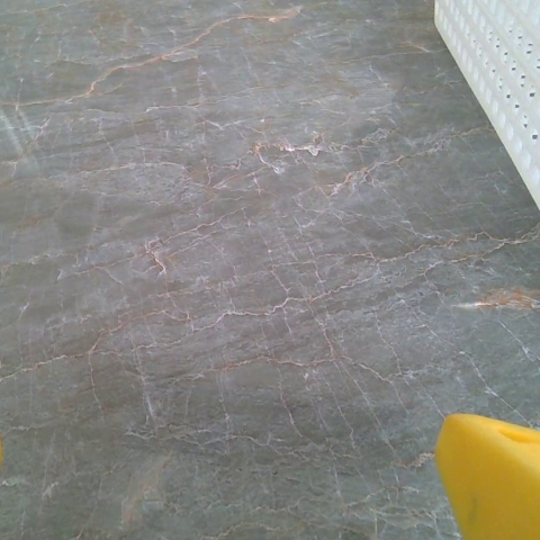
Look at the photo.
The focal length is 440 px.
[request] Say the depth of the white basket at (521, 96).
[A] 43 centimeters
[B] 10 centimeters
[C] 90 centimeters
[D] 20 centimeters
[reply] [D] 20 centimeters
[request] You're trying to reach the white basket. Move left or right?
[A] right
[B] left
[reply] [A] right
